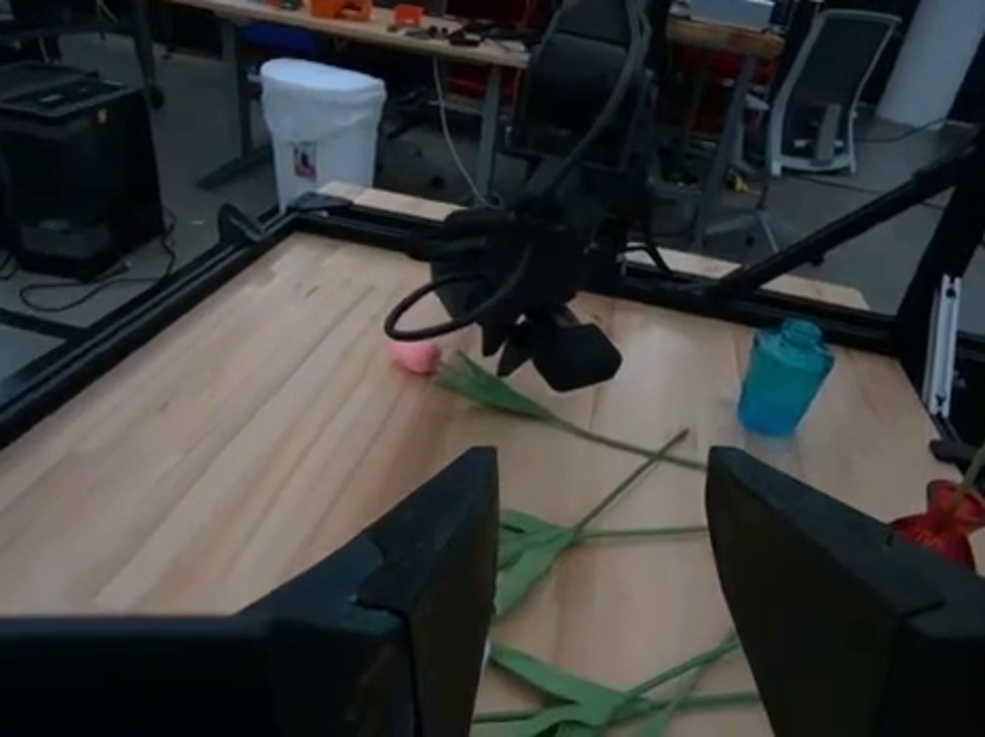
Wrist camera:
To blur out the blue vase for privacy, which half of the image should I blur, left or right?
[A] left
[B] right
[B]

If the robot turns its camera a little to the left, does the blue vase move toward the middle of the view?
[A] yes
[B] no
[B]

